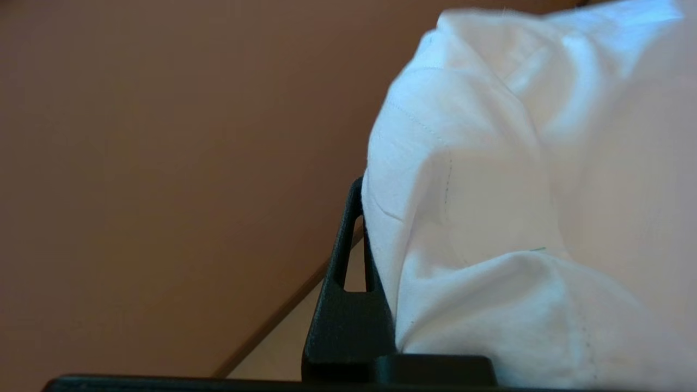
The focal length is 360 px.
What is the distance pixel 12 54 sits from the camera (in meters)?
0.406

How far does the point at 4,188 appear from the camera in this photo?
17.60 inches

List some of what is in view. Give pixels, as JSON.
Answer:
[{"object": "duvet", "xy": [489, 207]}]
